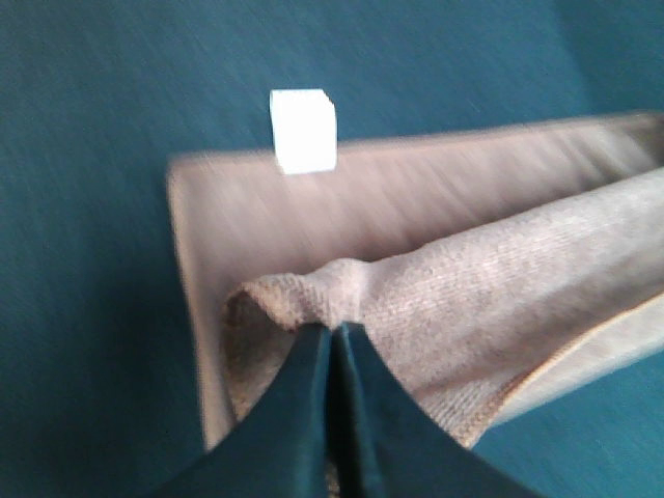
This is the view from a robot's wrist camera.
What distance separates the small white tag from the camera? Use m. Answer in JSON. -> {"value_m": 0.259}
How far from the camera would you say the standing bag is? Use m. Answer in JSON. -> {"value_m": null}
